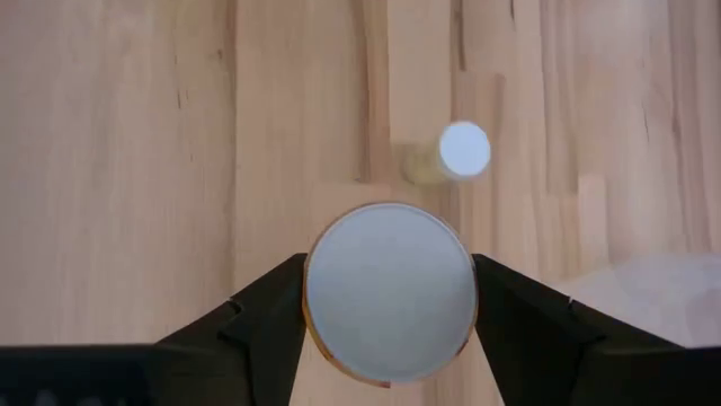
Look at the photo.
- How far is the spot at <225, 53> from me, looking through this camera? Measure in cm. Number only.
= 21.3
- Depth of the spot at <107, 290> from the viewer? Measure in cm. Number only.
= 19.3
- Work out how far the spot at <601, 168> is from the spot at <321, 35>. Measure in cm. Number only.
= 21.5
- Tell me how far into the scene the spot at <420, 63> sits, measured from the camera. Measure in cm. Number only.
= 23.8
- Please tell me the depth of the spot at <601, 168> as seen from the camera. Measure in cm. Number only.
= 26.2
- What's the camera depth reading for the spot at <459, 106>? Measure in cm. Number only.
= 24.2
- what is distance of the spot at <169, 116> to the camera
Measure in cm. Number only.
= 20.5
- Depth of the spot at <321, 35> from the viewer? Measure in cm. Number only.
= 22.6
